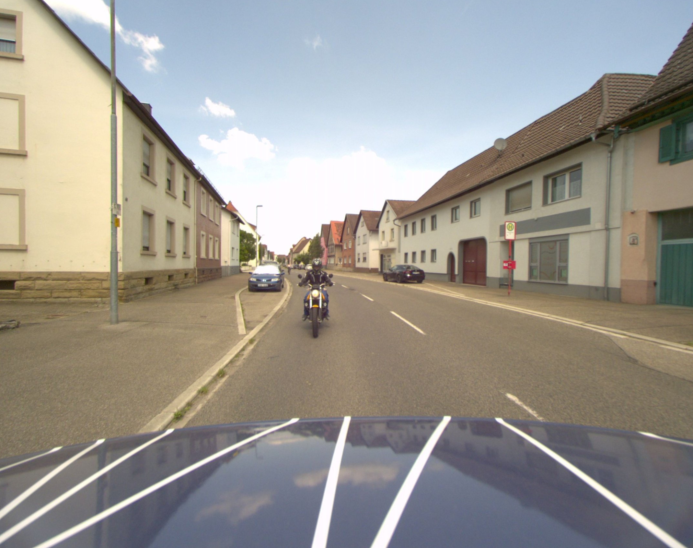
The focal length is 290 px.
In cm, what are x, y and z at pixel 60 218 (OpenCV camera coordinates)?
(-897, -176, 928)

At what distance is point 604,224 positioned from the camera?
1045 cm

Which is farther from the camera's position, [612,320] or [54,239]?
[54,239]

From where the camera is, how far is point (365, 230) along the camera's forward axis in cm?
4410

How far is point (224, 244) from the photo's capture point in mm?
31855

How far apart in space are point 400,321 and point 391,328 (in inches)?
40.1

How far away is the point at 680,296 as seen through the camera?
28.5 feet

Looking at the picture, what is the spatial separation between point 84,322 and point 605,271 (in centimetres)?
1619

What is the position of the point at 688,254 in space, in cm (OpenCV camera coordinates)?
(997, -58, 853)

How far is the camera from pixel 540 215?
13.2 metres

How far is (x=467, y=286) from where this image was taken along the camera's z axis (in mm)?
17976

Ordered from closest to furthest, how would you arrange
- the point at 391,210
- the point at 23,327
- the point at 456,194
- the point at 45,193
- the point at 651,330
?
the point at 651,330 < the point at 23,327 < the point at 45,193 < the point at 456,194 < the point at 391,210

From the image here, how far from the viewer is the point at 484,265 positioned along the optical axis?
18.0 m

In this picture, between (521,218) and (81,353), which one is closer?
(81,353)

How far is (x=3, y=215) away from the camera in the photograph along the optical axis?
29.5 ft

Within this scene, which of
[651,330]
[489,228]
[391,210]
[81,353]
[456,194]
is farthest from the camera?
[391,210]

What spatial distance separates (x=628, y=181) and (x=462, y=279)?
36.9ft

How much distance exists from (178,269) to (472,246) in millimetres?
17521

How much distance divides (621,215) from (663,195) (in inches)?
46.1

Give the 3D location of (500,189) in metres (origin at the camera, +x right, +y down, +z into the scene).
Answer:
(8.41, -4.63, 16.00)

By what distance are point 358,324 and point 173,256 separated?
1107 cm

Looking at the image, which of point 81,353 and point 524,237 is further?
point 524,237

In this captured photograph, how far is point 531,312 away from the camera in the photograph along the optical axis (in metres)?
8.96
